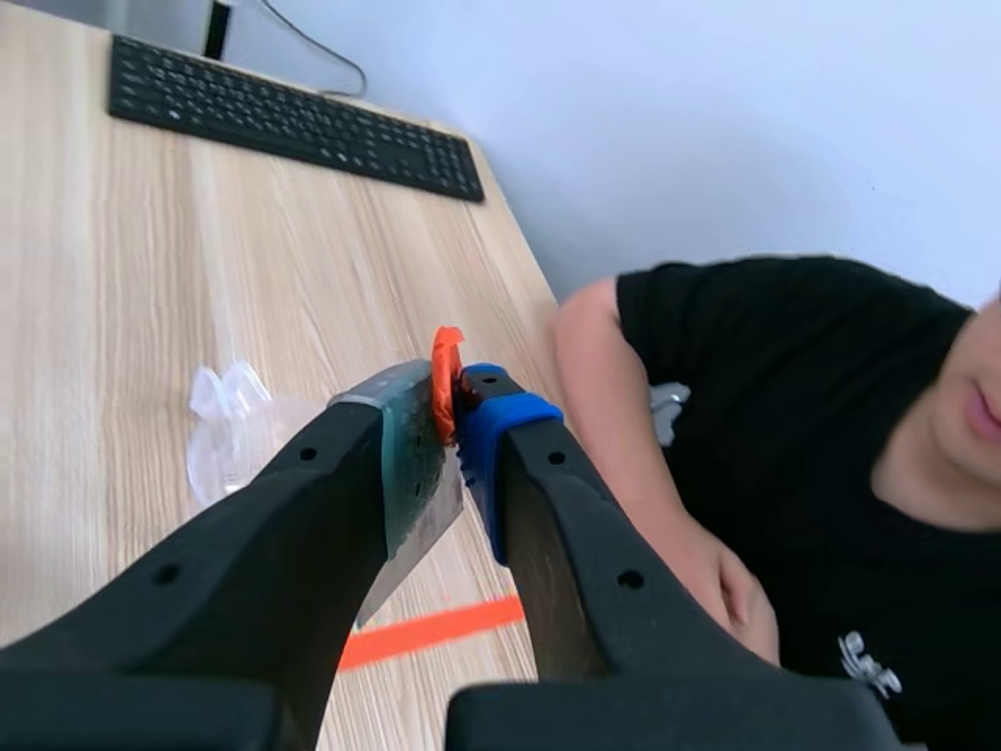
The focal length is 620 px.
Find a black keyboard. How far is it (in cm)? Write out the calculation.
Location: (168, 89)
Opposite edges: (109, 73), (479, 180)
Span in pixels = sqrt((479 - 109)**2 + (180 - 73)**2) = 385 px
Physical span ~ 40.6 cm
Distance = focal length * physical span / span in pixels = 620 * 40.6 / 385 = 65.4 cm
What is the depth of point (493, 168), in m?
0.888
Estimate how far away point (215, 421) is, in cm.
36.4
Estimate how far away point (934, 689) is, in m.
0.466
